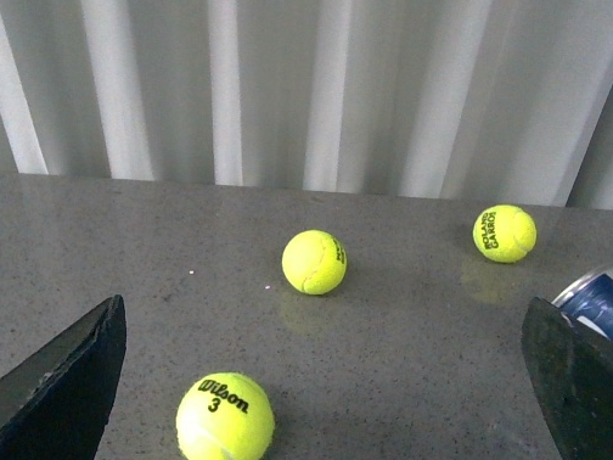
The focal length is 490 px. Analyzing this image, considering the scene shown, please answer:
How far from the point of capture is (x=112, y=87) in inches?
24.80

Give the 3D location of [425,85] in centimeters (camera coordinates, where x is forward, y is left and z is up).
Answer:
(64.7, -15.6, 19.1)

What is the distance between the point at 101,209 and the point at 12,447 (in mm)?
621

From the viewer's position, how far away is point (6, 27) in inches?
22.42

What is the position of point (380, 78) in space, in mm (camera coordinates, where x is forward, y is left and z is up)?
(636, -96, 198)

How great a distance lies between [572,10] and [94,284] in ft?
2.12

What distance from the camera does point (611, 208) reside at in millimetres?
753

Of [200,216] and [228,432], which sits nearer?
[228,432]

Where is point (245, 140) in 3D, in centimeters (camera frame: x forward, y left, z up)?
(67.2, 8.6, 12.5)

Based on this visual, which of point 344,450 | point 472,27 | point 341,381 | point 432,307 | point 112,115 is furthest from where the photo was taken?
point 112,115

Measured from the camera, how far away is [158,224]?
0.62 m

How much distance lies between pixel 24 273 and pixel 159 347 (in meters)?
0.20

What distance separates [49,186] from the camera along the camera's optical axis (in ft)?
2.21

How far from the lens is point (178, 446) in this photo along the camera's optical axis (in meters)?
0.37

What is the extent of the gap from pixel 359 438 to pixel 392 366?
0.278ft

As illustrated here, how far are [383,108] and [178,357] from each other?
42.4 centimetres

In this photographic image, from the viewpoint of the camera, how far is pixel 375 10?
581 millimetres

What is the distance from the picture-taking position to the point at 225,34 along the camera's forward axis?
592mm

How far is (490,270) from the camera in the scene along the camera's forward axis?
59.7 centimetres

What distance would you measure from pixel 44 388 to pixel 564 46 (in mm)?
709

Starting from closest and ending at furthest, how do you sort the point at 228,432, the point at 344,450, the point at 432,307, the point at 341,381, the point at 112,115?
1. the point at 228,432
2. the point at 344,450
3. the point at 341,381
4. the point at 432,307
5. the point at 112,115

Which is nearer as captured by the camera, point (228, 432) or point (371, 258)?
point (228, 432)

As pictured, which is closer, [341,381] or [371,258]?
[341,381]
